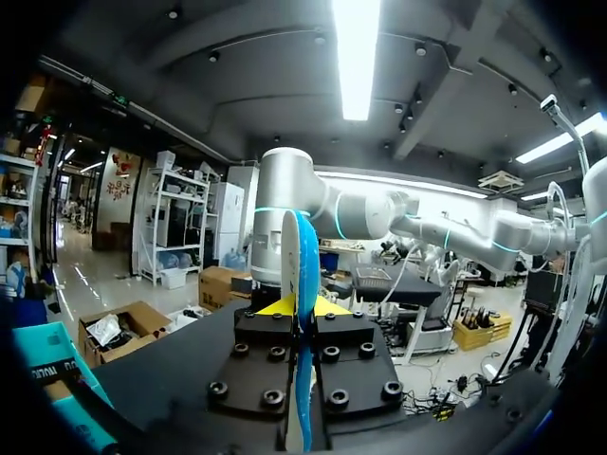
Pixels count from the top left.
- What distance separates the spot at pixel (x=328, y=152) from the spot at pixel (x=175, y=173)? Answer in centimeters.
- 343 cm
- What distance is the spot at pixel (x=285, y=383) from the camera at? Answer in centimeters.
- 5 cm
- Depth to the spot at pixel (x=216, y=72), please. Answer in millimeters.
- 2285 mm
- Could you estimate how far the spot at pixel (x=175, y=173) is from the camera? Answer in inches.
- 103 in
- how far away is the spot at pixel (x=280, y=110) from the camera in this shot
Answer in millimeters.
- 3472 mm
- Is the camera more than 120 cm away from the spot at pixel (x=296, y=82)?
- Yes
